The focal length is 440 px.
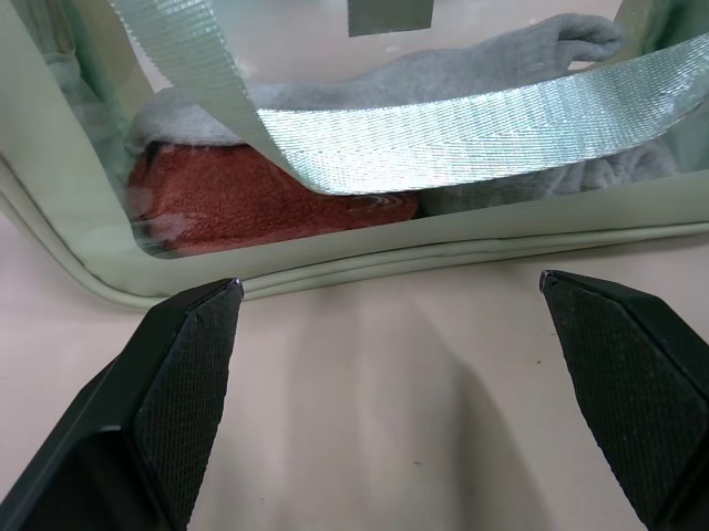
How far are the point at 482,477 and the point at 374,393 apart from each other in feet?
0.119

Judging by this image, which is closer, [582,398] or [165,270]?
[582,398]

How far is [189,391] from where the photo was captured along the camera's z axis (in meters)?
0.069

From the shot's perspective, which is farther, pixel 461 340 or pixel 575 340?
pixel 461 340

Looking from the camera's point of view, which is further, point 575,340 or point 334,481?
point 334,481

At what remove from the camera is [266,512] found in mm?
109

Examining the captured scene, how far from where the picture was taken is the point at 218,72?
3.53 inches

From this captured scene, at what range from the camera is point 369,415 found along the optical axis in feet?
0.409

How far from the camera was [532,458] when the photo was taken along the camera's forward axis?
0.113 meters

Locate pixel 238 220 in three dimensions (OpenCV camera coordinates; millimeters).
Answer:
(-40, -16, 150)

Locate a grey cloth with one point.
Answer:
[522, 65]

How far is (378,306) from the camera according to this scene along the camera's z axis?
0.148 m

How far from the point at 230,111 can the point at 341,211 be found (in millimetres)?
61

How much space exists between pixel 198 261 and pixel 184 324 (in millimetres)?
81

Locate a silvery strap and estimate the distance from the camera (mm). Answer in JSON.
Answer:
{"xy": [443, 126], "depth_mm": 121}

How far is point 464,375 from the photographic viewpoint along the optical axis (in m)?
0.131

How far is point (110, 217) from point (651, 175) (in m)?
0.190

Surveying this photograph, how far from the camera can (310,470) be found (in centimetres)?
11.5

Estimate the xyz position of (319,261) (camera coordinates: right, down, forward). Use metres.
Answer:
(-0.013, -0.002, 0.155)

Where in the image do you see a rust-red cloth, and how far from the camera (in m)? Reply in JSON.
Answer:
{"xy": [256, 198], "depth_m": 0.150}
